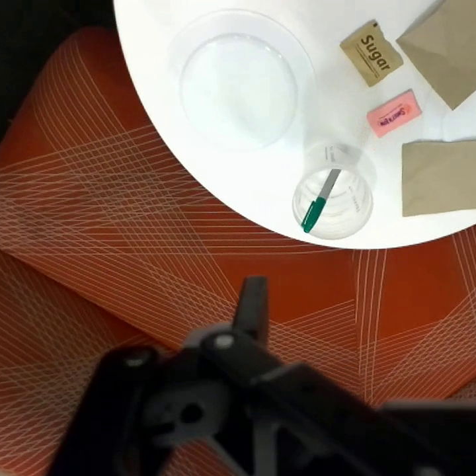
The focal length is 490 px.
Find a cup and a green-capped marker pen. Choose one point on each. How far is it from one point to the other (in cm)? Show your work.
Cup: at (347, 209), depth: about 62.9 cm
Green-capped marker pen: at (315, 209), depth: about 58.4 cm
Offset across the image: about 4.2 cm
Depth offset = 62.9 - 58.4 = 4.5 cm
Straight-line distance = sqrt(offset across the image^2 + depth offset^2) = sqrt(4.2^2 + 4.5^2) = 6.2 cm
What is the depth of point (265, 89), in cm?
59.4
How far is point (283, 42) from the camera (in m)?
0.57
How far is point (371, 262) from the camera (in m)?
1.06
